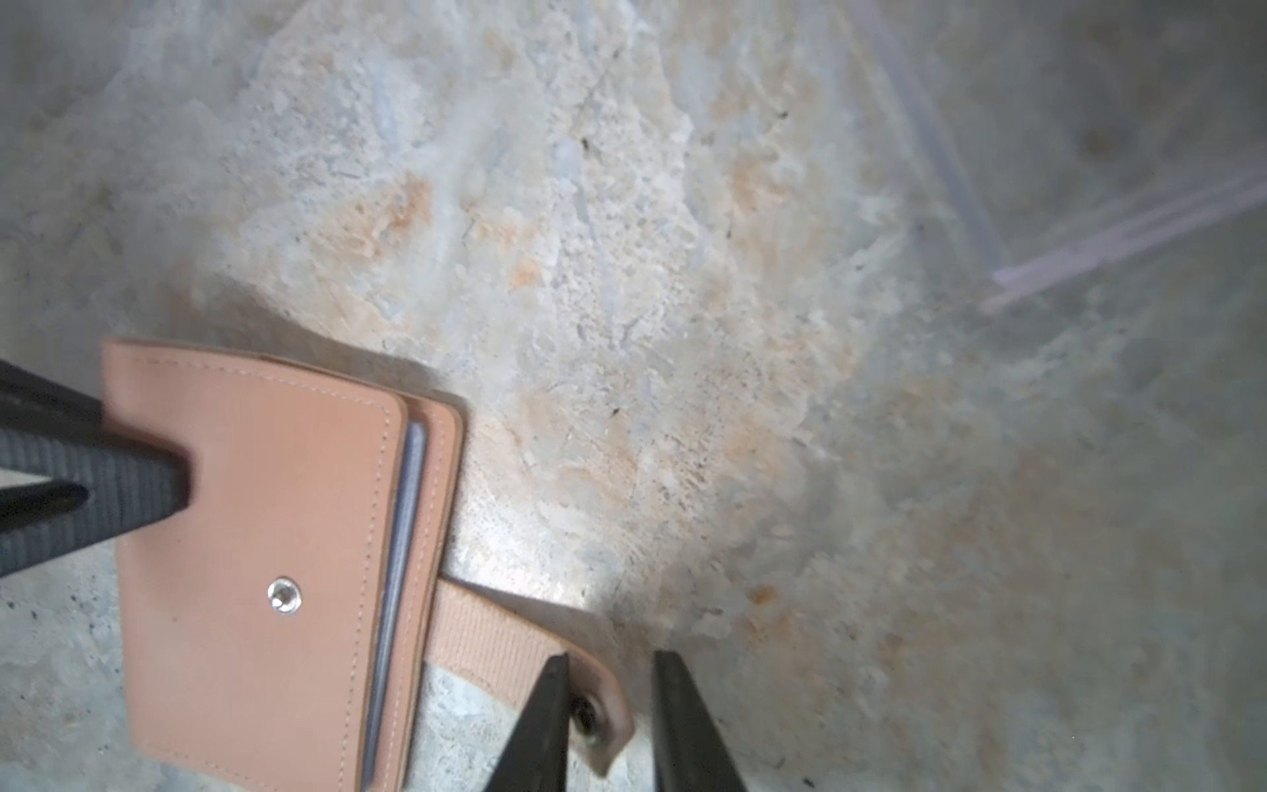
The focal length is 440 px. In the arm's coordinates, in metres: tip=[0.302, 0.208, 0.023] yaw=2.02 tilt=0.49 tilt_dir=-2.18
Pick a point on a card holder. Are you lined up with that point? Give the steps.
Card holder: at (244, 678)
Where the gripper would land: (617, 656)
Gap right in the picture ~ -0.095 m
Gap up in the picture ~ -0.010 m
Picture right, in the arm's axes = (cos(yaw), sin(yaw)) = (cos(2.02), sin(2.02)) = (-0.434, 0.901)
Picture up, in the arm's axes = (-sin(yaw), cos(yaw)) = (-0.901, -0.434)
Move = gap right * picture right + gap up * picture up = -0.095 * (-0.434, 0.901) + (-0.010) * (-0.901, -0.434) = (0.050, -0.081) m
New position = tip + move = (0.302, 0.208) + (0.050, -0.081) = (0.352, 0.127) m
Length of the move = sqrt(0.050**2 + (-0.081)**2) = 0.095 m
Lined up (within 0.02 m)? 0.095 >= 0.02, so no
